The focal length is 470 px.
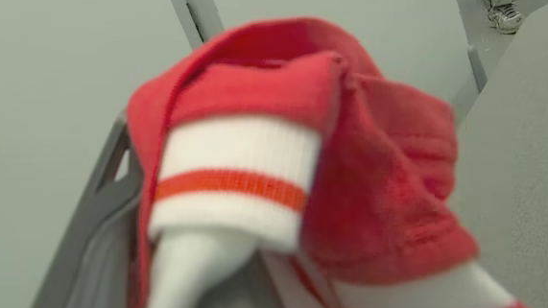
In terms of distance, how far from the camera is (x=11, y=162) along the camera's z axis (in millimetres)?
487

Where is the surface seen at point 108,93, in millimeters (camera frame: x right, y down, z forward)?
(-214, -79, 588)

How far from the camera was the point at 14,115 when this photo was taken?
19.16 inches

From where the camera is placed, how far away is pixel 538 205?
26.26 inches

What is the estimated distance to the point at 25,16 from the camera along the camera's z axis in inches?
19.16

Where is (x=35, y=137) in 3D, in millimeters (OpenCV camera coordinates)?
(-279, -16, 509)

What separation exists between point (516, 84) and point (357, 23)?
31.1 centimetres

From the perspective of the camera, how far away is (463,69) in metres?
1.496

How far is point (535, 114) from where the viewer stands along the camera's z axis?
856 mm

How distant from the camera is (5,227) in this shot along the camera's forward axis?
0.485 metres

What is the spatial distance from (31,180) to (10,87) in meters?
0.114

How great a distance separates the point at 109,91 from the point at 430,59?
38.54 inches

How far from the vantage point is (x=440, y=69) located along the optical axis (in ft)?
4.514

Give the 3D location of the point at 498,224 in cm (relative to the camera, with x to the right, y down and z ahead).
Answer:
(26.6, 8.1, 66.5)

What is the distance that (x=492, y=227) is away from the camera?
661 millimetres

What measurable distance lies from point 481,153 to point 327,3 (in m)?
0.399
